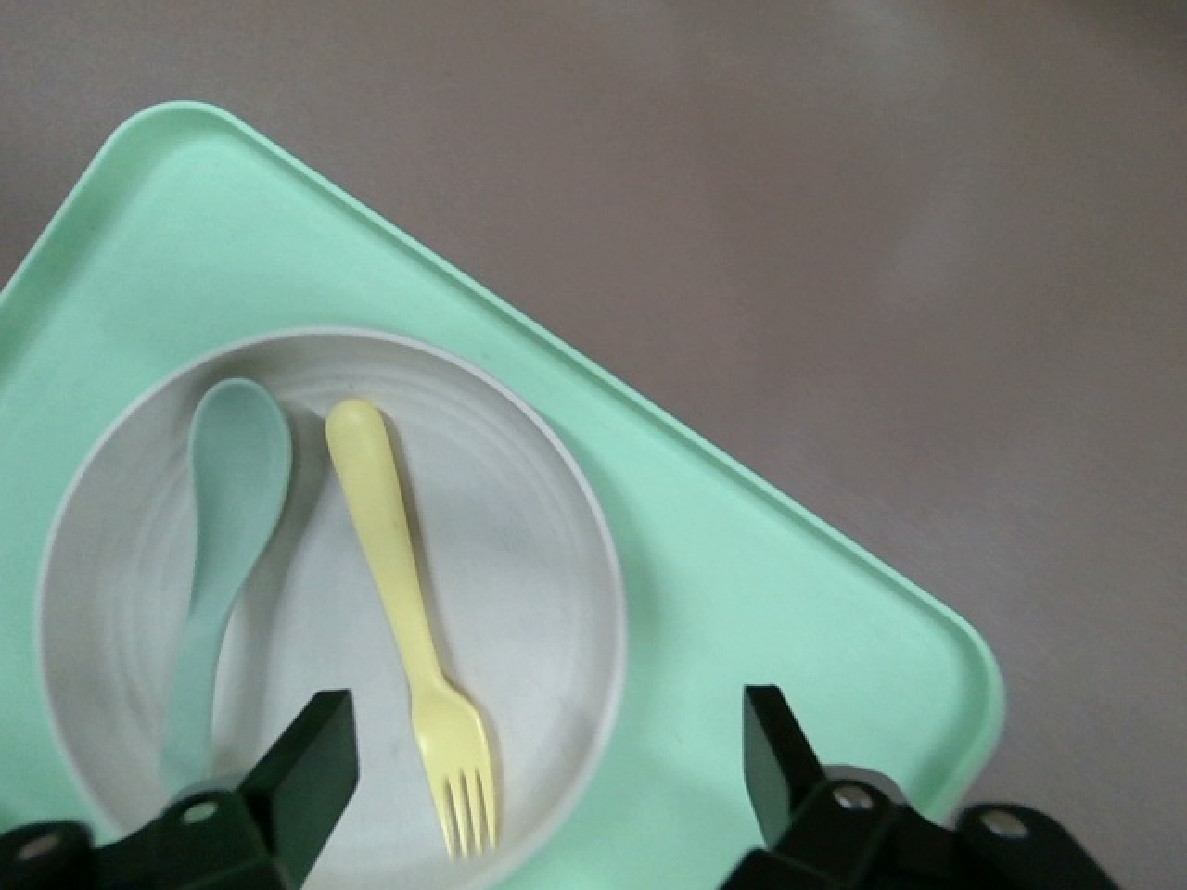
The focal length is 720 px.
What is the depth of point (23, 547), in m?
0.267
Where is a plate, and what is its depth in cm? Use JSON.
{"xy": [522, 573], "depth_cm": 26.0}
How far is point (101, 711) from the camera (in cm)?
25.0
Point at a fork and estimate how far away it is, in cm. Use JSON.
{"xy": [447, 722], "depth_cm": 25.5}
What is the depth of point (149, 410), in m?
0.245
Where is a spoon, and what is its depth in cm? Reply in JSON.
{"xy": [242, 440], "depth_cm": 25.0}
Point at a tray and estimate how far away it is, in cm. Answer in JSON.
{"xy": [195, 241], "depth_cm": 26.9}
